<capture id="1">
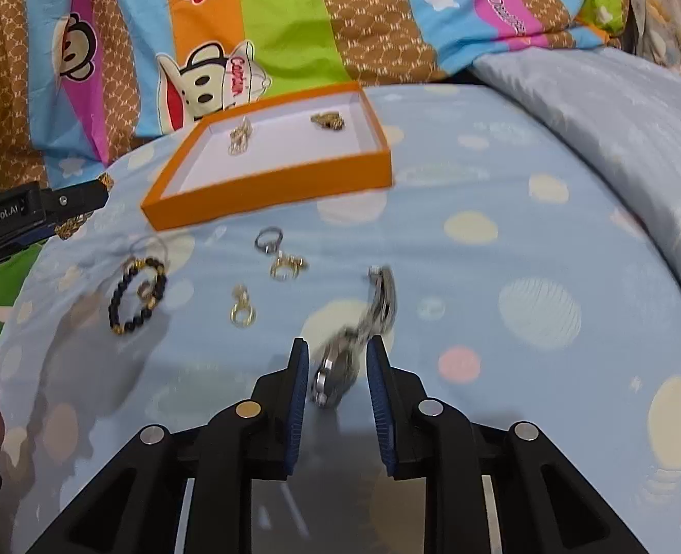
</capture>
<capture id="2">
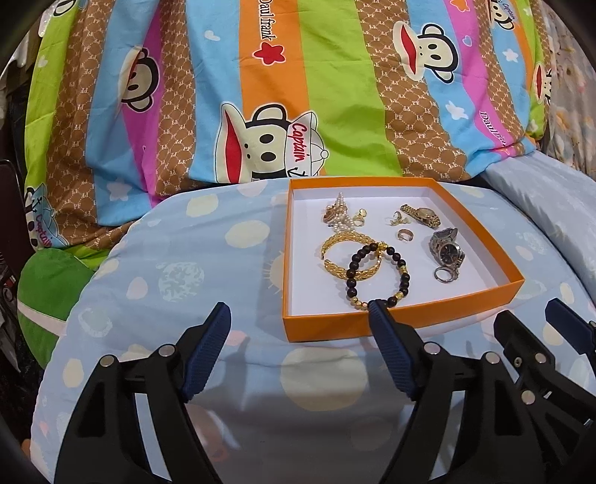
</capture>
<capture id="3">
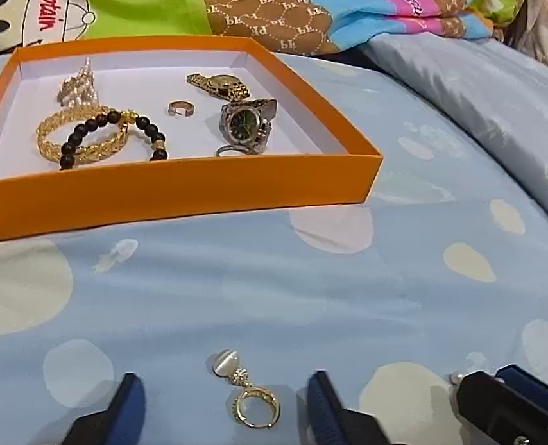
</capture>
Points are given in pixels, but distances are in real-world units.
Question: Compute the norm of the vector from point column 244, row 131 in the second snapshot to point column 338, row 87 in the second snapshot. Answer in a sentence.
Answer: The distance separating point column 244, row 131 in the second snapshot and point column 338, row 87 in the second snapshot is roughly 20.5 cm.

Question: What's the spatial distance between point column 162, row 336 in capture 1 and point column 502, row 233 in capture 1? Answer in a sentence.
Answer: The distance separating point column 162, row 336 in capture 1 and point column 502, row 233 in capture 1 is roughly 22.7 cm.

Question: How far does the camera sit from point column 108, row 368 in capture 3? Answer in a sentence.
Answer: From where the picture was taken, point column 108, row 368 in capture 3 is about 11.8 cm away.

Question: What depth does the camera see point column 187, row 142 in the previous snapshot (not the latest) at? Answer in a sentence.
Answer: The depth of point column 187, row 142 in the previous snapshot (not the latest) is 41.6 cm.

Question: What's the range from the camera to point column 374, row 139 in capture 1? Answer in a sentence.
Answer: From the lens, point column 374, row 139 in capture 1 is about 27.8 cm away.

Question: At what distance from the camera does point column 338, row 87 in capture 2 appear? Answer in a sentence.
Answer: From the lens, point column 338, row 87 in capture 2 is about 37.4 cm away.

